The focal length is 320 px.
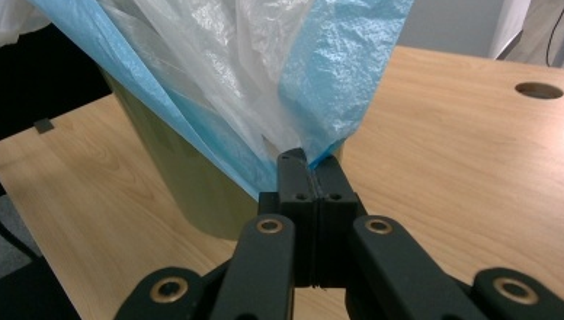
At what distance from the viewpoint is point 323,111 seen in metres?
0.111

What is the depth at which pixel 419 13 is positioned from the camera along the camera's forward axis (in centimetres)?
169.4

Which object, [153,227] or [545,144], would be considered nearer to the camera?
[153,227]

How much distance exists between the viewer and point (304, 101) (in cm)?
11.3

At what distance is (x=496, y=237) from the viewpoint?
24.0cm

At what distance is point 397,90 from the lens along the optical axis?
0.441 meters

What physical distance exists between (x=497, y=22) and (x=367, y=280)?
6.200ft

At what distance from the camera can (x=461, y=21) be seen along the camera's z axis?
62.76 inches

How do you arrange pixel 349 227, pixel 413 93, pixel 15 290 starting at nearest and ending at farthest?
pixel 349 227 → pixel 15 290 → pixel 413 93

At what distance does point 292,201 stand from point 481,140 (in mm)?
332

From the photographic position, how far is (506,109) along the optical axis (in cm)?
37.7

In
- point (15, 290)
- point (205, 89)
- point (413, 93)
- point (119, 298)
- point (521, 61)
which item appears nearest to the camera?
point (205, 89)

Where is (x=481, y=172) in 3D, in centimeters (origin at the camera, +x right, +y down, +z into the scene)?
(18.7, 1.2, 29.7)

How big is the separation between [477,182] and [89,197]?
0.382 meters

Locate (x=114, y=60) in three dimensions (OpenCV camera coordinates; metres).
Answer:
(-0.069, -0.041, 0.127)

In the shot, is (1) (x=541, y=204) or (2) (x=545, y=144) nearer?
(1) (x=541, y=204)

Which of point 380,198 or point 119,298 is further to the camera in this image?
point 380,198

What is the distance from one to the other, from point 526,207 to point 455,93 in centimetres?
20.4

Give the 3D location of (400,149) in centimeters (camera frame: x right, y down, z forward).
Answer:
(12.6, -1.2, 33.7)

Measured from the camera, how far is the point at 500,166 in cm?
30.1

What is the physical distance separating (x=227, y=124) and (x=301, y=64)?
0.141 ft

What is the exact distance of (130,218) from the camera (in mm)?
295

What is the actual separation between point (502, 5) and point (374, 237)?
1872mm
